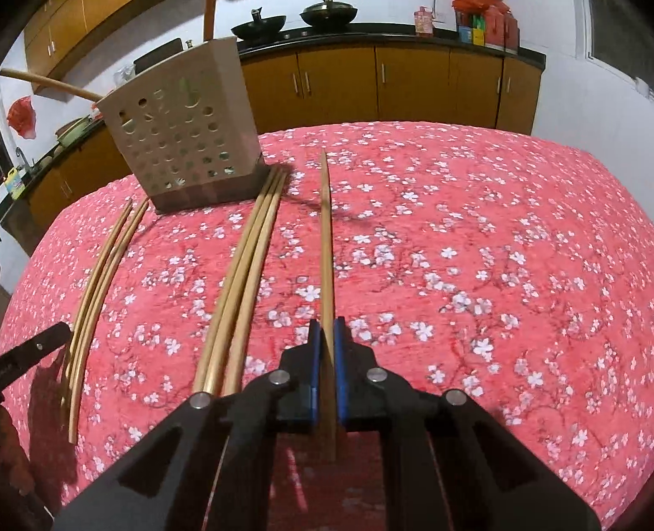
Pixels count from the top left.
camera range to the point at (465, 348):
113 mm
camera range to the point at (142, 242):
202 mm
camera range to the point at (212, 272):
165 mm
camera range to the point at (363, 452):
90 mm
